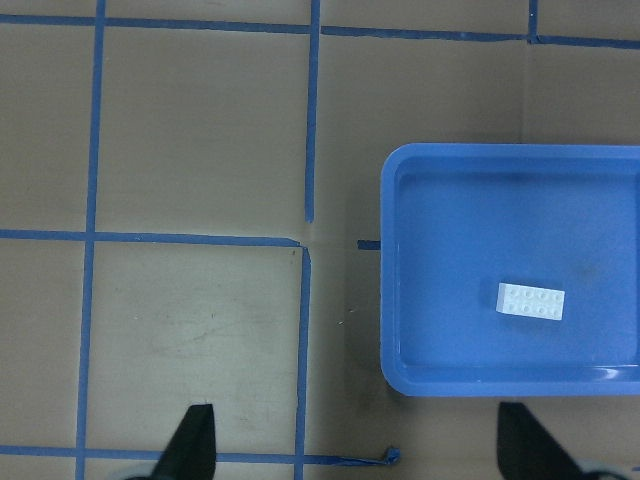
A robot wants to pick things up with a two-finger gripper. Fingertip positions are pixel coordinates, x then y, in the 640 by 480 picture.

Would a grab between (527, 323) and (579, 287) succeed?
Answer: No

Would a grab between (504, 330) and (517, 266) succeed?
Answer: Yes

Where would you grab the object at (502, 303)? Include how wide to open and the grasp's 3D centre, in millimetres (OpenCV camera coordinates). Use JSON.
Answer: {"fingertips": [[524, 323], [530, 276]], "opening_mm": 53, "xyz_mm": [224, 68, 512]}

